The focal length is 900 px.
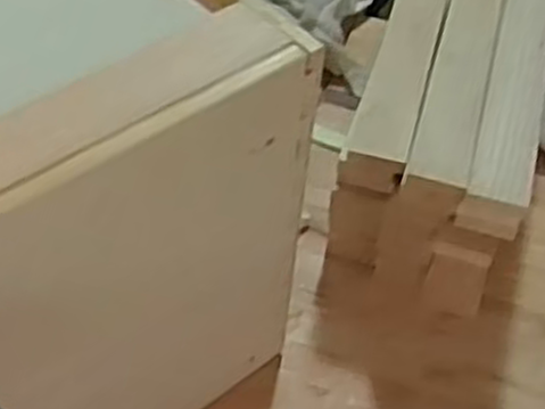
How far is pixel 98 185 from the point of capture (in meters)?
0.403

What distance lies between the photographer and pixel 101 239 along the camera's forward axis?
1.412 ft

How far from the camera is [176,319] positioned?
52.0cm

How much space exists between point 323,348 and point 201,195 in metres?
0.233

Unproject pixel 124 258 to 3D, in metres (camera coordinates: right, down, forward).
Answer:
(-0.074, 0.027, 0.453)

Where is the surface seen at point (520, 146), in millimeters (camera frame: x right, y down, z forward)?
(168, -39, 619)

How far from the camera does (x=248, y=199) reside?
19.51 inches

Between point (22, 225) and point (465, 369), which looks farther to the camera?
point (465, 369)

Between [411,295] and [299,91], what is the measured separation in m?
0.267

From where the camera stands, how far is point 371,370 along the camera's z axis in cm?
64.8

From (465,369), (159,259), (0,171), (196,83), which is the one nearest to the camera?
(0,171)

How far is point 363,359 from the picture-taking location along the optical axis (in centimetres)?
65.2

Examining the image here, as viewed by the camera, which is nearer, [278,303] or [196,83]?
[196,83]

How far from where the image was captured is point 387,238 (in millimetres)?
663

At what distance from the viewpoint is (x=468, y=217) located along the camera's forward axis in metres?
0.608

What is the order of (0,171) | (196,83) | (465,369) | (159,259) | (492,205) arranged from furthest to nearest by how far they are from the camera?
(465,369)
(492,205)
(159,259)
(196,83)
(0,171)

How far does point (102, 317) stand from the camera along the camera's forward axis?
46.7 cm

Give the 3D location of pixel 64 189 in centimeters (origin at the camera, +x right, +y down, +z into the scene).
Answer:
(-9.0, -0.6, 39.0)

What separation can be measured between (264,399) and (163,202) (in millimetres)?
230

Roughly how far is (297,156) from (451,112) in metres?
0.187

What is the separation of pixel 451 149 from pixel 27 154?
323 millimetres

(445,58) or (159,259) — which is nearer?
(159,259)

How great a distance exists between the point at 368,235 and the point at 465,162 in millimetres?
100
